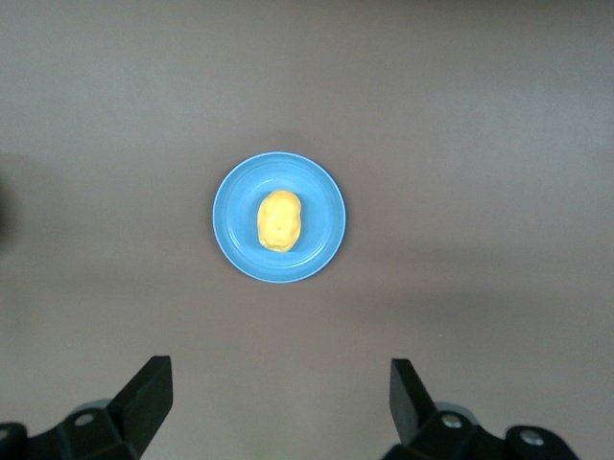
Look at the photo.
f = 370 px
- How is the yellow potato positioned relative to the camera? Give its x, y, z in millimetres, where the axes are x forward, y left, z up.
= 523, 41, 32
